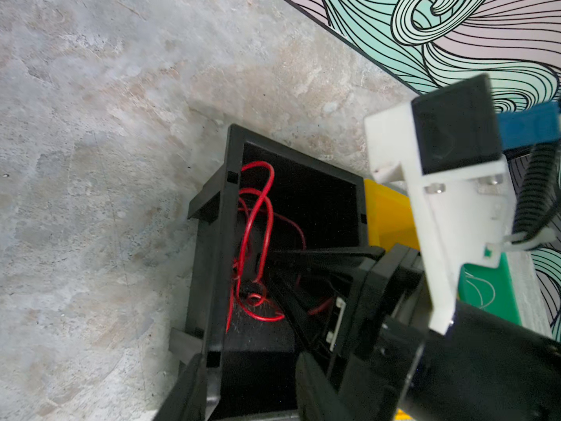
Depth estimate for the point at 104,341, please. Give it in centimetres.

15.9cm, roughly.

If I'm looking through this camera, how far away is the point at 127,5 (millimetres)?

I'd estimate 226mm.

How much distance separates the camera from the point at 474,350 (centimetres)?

Looks like 11.6cm.

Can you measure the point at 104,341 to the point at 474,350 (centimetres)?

It's about 19.9cm.

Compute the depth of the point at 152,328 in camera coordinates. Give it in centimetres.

Depth: 17.7cm.

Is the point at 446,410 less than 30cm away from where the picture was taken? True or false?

True.

